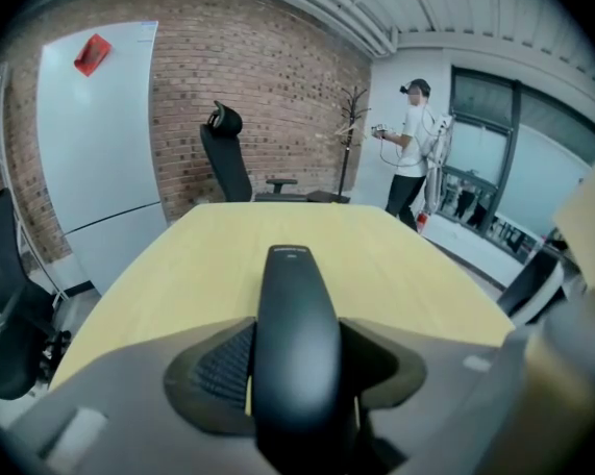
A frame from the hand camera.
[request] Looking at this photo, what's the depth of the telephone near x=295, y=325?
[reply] 8.3 centimeters.
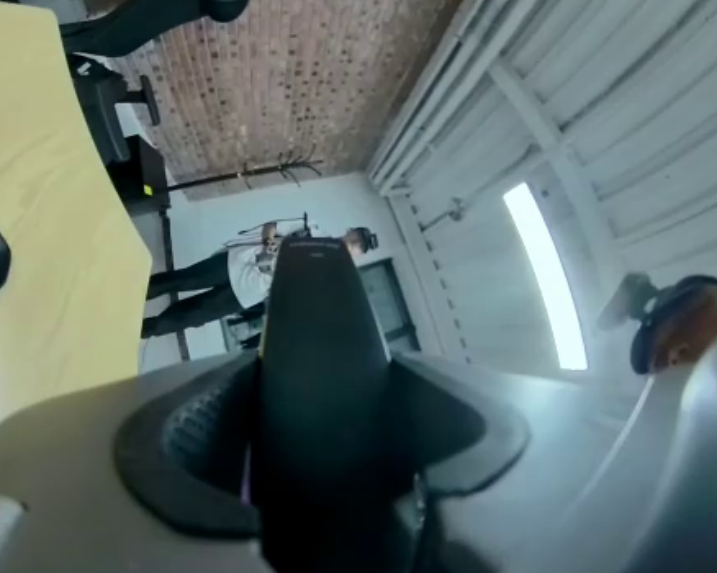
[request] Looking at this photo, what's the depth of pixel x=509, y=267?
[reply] 194.9 centimeters.
